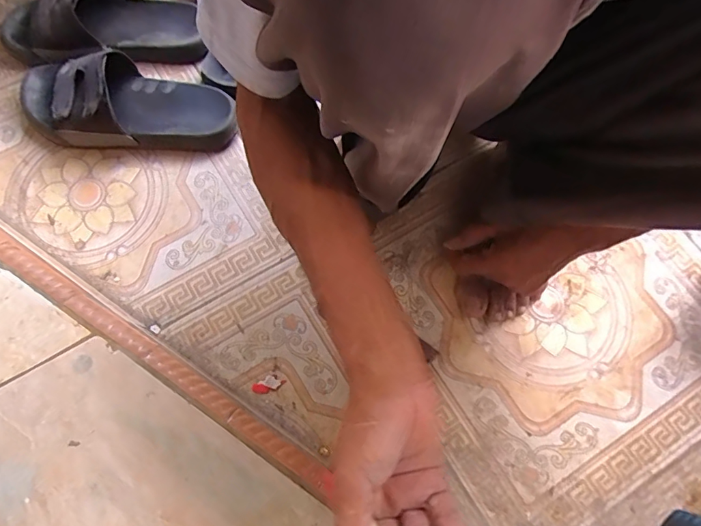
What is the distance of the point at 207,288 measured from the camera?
1.663ft

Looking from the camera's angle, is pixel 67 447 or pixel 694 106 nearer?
pixel 694 106

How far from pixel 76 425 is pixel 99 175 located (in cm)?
30.6

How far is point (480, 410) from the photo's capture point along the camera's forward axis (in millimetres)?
496

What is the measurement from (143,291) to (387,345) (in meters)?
0.328

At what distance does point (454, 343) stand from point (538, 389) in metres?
0.100

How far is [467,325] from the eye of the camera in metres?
0.524

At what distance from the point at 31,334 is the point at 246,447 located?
0.760 feet

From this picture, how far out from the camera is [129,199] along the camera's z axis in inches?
20.91

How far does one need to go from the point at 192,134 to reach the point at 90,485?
395 mm

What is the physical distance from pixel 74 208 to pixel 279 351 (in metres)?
0.306

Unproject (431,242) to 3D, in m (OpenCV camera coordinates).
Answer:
(0.095, -0.024, 0.553)

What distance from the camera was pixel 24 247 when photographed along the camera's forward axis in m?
0.443

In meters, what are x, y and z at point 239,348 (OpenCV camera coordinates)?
(-0.123, 0.094, 0.490)

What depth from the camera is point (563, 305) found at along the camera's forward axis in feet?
1.787

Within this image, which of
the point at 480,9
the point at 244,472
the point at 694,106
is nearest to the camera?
the point at 480,9

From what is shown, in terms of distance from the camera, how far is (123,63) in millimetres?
529

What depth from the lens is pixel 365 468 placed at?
0.869 ft

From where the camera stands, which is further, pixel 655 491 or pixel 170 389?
pixel 655 491

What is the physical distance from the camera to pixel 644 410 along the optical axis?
516 millimetres

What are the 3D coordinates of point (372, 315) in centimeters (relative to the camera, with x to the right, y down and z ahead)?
(1.4, 3.6, 31.0)

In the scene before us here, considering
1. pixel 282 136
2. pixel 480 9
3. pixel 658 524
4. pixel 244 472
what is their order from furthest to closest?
pixel 658 524 > pixel 244 472 > pixel 282 136 > pixel 480 9
